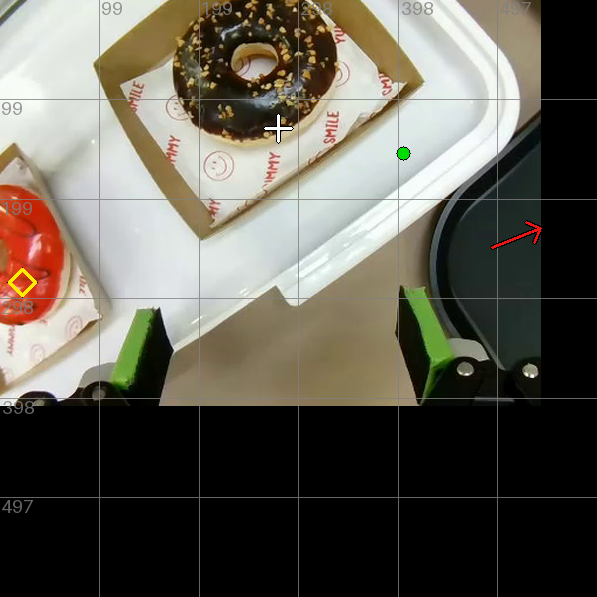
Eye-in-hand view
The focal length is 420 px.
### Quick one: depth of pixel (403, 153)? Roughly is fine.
roughly 0.23 m

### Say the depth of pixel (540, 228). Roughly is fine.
roughly 0.22 m

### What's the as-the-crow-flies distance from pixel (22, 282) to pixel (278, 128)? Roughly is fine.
roughly 0.17 m

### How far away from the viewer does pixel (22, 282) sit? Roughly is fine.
roughly 0.22 m

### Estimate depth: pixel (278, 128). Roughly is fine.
roughly 0.21 m

